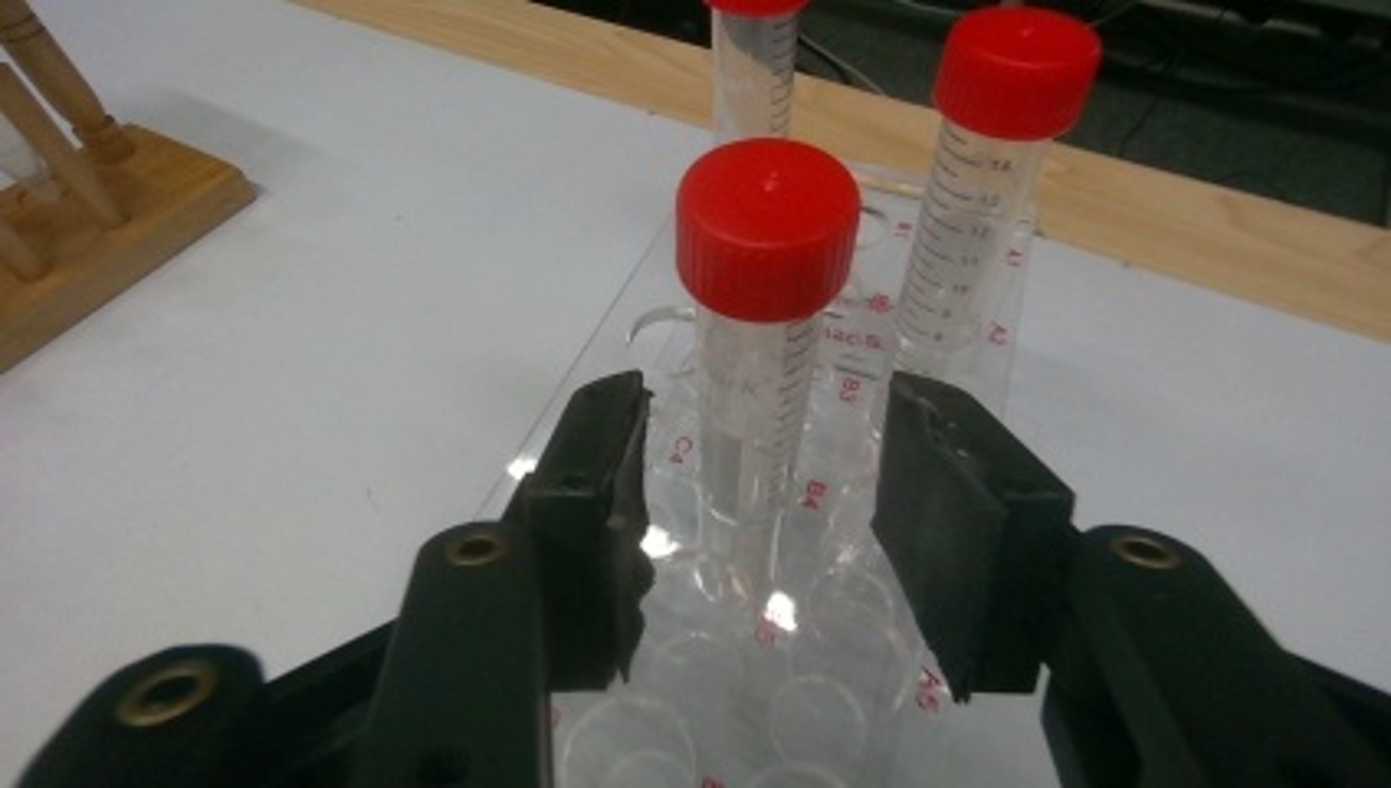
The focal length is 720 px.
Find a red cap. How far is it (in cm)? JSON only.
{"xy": [766, 195], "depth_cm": 7.8}
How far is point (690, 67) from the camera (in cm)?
38.0
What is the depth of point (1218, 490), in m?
0.20
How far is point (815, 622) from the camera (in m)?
0.11
